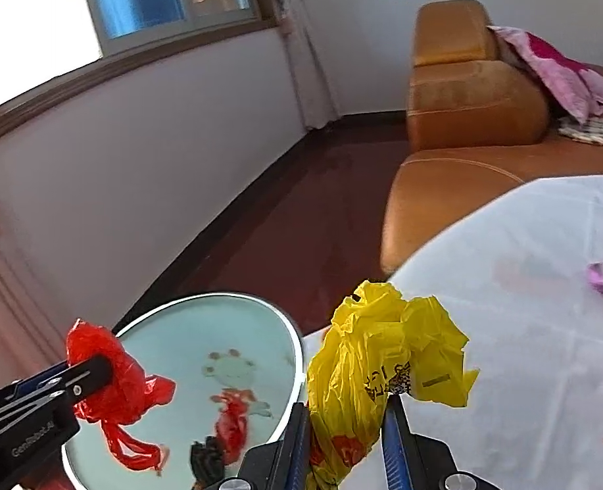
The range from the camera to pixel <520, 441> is 169 millimeters.
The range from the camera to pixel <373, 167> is 2230 millimeters.
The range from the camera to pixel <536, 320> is 236 millimeters.
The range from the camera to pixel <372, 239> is 1585 millimeters.
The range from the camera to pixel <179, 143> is 1591 millimeters.
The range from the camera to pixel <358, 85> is 2564 millimeters.
